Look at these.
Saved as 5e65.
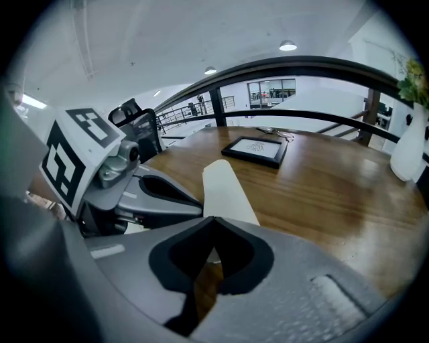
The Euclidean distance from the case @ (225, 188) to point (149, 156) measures 36.0in.
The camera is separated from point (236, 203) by 5.3in.
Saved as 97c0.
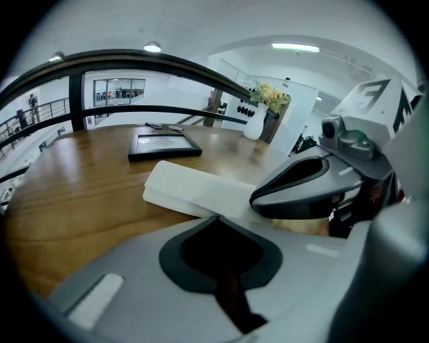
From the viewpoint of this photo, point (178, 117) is 70.7in away.
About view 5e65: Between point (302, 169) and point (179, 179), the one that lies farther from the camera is point (179, 179).
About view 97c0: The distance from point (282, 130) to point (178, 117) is 110.8in.
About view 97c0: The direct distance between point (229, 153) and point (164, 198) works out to 9.0in.
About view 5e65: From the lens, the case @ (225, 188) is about 6.1in away.
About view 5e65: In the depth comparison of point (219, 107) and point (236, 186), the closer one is point (236, 186).
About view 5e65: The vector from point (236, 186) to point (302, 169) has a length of 5.7in.
